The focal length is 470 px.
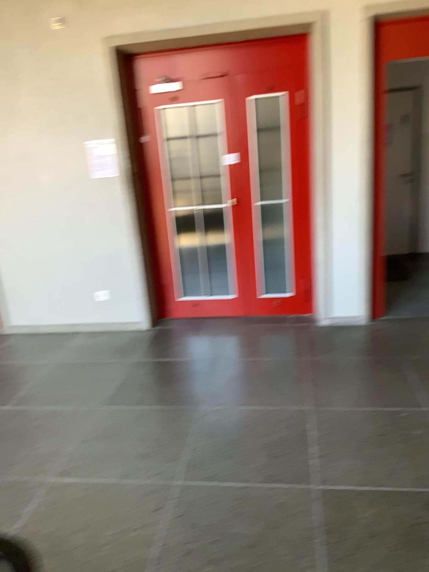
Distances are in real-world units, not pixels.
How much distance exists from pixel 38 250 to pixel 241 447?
8.97ft

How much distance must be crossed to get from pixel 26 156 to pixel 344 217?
275cm

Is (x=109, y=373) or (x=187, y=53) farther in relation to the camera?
(x=187, y=53)

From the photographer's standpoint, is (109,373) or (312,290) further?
(312,290)

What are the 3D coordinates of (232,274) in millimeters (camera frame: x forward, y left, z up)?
(4418, -176, 46)

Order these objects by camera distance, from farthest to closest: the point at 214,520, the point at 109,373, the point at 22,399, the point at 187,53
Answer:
1. the point at 187,53
2. the point at 109,373
3. the point at 22,399
4. the point at 214,520

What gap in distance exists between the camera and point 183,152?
417 cm

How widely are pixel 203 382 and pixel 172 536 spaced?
1.40m

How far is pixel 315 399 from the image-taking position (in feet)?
9.88

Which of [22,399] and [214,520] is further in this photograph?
[22,399]

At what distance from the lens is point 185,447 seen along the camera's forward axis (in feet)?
8.68

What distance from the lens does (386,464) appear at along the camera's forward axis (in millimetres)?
2371

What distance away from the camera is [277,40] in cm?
378

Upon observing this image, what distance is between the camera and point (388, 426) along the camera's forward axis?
267 cm

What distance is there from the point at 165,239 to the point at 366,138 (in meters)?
1.92

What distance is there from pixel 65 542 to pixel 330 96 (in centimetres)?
339

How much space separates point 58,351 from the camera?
4.14 meters

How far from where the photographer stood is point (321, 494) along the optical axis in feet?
7.25

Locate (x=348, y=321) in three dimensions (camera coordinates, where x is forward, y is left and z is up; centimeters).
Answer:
(416, -119, -37)

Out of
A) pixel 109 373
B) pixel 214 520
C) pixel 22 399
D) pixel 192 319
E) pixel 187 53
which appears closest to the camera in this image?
pixel 214 520

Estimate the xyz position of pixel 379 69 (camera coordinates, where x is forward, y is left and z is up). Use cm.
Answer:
(368, -129, 163)

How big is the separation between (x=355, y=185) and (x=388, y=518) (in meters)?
2.54

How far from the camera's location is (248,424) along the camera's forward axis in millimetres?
2812
